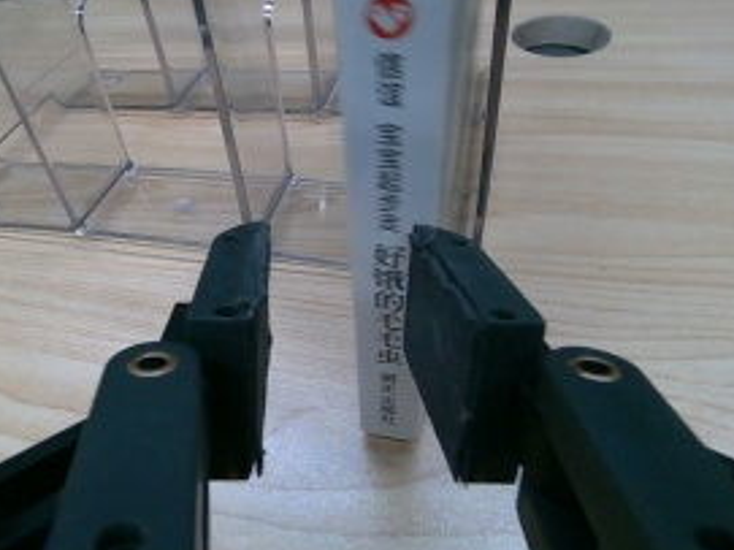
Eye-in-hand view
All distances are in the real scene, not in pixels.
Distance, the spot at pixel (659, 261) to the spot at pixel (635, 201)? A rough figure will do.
Just about 3 centimeters.
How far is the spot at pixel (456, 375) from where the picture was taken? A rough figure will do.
The depth is 8 centimeters.
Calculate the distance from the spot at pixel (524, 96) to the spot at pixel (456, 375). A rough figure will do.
Roughly 24 centimeters in a straight line.
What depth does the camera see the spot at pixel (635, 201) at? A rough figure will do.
It's 23 centimeters away.
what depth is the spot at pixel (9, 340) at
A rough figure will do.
That's 20 centimeters.
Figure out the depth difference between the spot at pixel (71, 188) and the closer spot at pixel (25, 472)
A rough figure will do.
Just about 16 centimeters.
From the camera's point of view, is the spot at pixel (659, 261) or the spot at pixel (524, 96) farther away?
It would be the spot at pixel (524, 96).
